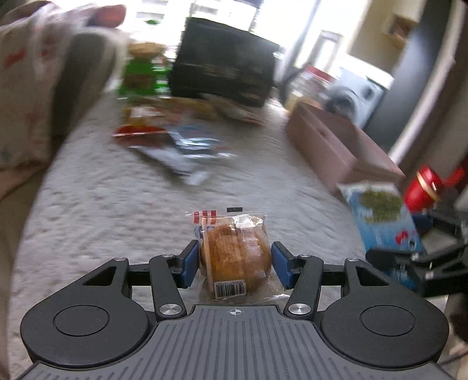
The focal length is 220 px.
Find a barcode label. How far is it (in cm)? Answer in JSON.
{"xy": [230, 288], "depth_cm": 11.9}
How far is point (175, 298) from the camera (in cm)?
6.7
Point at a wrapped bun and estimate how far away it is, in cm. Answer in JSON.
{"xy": [237, 257], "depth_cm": 12.5}
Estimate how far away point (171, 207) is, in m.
0.195
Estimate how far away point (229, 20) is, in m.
1.843
